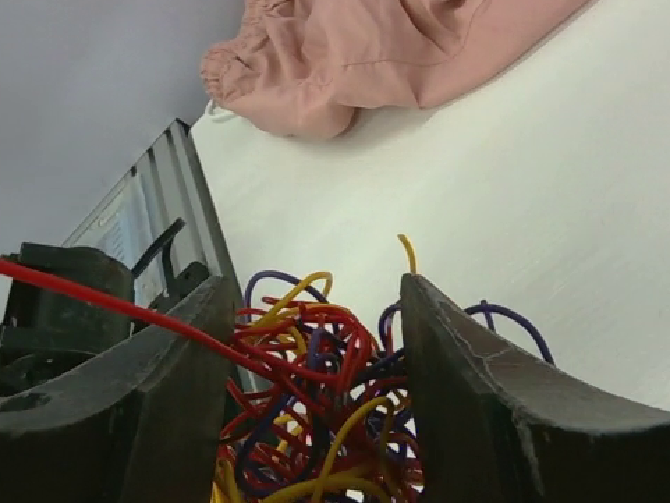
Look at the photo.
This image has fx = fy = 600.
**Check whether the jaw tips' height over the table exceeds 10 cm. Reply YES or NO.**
YES.

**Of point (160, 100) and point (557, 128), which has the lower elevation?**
Point (557, 128) is lower.

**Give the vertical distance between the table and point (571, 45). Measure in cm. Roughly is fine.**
It's 0 cm up.

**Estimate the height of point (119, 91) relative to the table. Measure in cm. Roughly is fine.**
Its height is 6 cm.

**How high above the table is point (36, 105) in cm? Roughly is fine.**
Its height is 12 cm.

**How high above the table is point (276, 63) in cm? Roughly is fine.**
Its height is 4 cm.

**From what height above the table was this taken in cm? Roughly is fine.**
The camera is at 28 cm.

